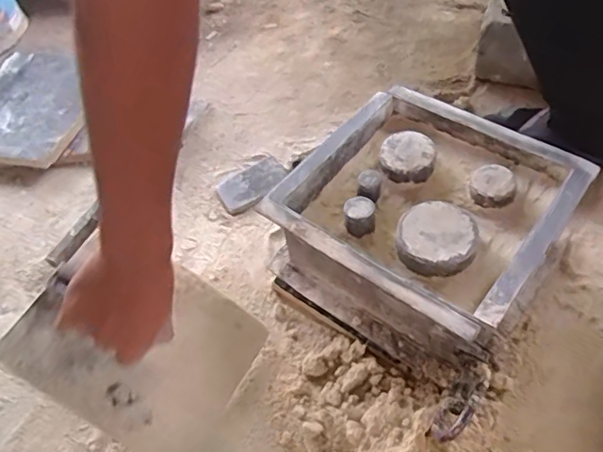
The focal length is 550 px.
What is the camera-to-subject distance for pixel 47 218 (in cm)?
71.7

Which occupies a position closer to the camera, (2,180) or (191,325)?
(191,325)

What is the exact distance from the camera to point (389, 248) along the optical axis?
0.535m

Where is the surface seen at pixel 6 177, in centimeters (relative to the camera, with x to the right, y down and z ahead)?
(-41.2, -6.9, 77.5)

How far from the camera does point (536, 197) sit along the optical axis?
0.544 m

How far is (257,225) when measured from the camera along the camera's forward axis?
2.265 feet

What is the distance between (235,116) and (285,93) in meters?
0.090

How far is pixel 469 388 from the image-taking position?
463 millimetres

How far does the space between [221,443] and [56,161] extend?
461 millimetres

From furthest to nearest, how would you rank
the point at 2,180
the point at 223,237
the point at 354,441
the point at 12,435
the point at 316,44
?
1. the point at 316,44
2. the point at 2,180
3. the point at 223,237
4. the point at 12,435
5. the point at 354,441

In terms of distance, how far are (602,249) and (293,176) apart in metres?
0.364

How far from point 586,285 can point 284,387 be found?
342 millimetres

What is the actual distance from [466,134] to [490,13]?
25.5cm

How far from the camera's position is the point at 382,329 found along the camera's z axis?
0.554 m

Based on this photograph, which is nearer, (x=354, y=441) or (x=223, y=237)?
(x=354, y=441)

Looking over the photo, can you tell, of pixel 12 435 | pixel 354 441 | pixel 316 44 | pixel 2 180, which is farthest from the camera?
pixel 316 44

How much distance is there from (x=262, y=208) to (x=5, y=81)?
60.2cm

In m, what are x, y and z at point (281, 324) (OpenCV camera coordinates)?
(-0.021, 0.106, 0.600)

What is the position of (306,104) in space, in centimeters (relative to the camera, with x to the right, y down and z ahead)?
(0.9, -18.5, 82.2)

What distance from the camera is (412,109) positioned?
24.20 inches

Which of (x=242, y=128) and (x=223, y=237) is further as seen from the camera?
(x=242, y=128)

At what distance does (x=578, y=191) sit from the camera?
1.688ft

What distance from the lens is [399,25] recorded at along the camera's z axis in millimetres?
899
